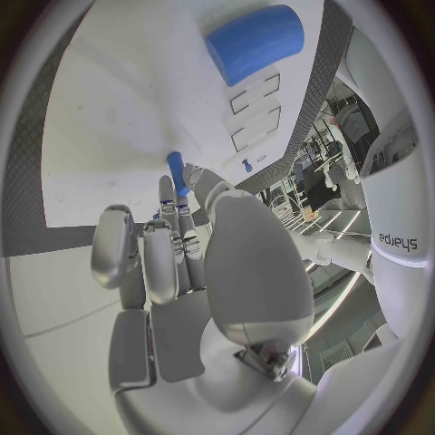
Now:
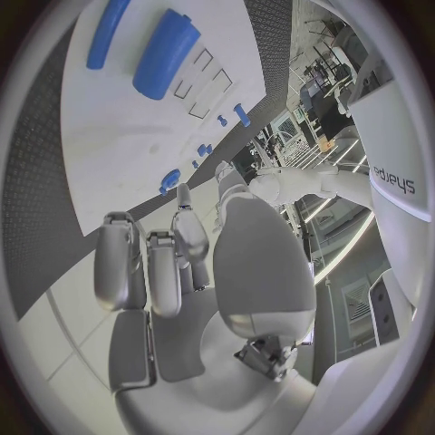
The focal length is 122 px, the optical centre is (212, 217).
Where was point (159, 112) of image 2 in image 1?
[201, 115]
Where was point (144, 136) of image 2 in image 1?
[170, 134]
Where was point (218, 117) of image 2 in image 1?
[244, 161]
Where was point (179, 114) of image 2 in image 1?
[216, 134]
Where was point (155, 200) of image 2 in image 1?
[143, 227]
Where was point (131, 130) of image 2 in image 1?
[161, 112]
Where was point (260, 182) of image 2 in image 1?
hidden
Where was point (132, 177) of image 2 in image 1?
[131, 183]
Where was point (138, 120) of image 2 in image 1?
[175, 104]
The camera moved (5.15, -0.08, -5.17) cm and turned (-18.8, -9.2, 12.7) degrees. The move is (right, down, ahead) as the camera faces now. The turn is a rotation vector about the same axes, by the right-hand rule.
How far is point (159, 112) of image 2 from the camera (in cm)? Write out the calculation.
Same point in image 1: (201, 115)
Lens distortion: too large to triangulate
Depth by eye ≈ 13.0 cm
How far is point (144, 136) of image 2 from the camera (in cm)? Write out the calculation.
Same point in image 1: (170, 134)
Lens distortion: too large to triangulate
Depth by eye ≈ 14.5 cm
